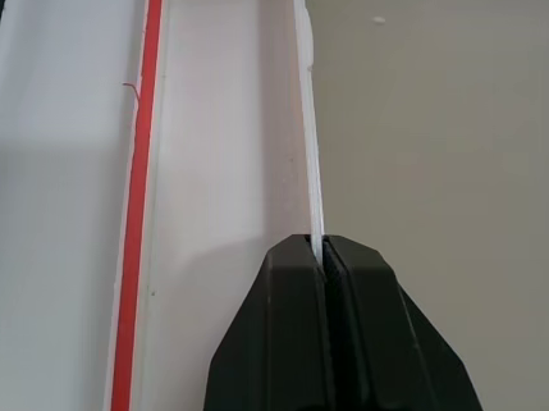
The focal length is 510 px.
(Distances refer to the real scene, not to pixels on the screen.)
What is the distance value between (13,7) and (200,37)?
51mm

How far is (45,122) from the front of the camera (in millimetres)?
124

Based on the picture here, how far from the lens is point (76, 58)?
0.438 feet

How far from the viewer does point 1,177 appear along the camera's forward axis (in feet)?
0.389

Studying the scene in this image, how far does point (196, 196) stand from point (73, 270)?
0.031 metres

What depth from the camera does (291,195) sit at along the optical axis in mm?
116

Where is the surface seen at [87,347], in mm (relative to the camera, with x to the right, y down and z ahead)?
(-38, 29, 101)

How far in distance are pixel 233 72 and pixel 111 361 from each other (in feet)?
0.254

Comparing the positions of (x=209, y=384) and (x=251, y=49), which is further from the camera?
(x=251, y=49)

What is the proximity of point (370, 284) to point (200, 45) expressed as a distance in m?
0.092

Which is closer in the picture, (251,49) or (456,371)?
(456,371)

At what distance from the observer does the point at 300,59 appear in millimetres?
119

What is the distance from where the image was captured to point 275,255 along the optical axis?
3.38 inches

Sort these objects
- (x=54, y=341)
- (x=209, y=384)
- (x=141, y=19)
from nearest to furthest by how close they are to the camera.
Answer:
(x=209, y=384), (x=54, y=341), (x=141, y=19)

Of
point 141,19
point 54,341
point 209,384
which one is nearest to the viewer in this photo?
point 209,384

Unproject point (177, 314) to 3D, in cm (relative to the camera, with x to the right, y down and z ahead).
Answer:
(-2.0, 2.3, 10.5)

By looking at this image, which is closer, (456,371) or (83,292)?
(456,371)

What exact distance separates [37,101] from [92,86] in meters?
0.014

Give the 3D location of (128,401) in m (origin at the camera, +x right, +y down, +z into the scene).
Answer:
(-0.028, 0.038, 0.097)

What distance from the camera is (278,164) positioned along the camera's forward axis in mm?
121

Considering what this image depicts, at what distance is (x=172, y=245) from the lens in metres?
0.113

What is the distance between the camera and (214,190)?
0.119 meters

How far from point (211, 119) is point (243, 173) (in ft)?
0.059
